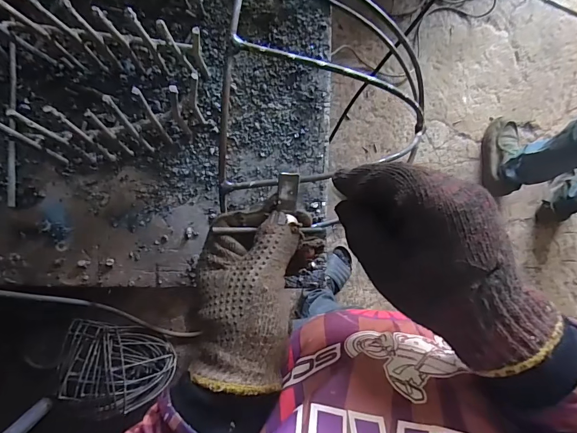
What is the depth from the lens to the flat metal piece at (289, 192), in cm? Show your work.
Edges: (289, 172), (286, 212)
Actual size parallel to the image plane ~ 3.0 cm
Apparent size = sqrt((289 - 286)**2 + (212 - 172)**2) = 40 px
Focal length ~ 370 px
Depth = focal length * actual size / apparent size = 370 * 3.0 / 40 = 27.8 cm
